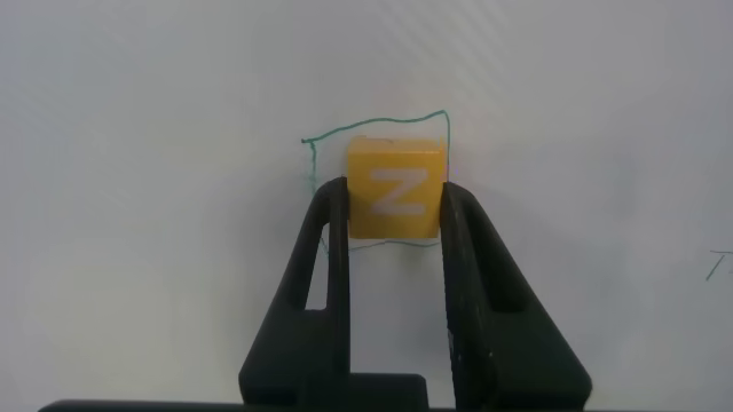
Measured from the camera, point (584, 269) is 0.148m away.
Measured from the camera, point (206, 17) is 0.112m away.
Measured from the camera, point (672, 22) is 0.112m away.
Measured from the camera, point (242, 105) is 0.122m away.
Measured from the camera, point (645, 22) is 0.112m away.
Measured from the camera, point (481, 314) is 0.077m away.
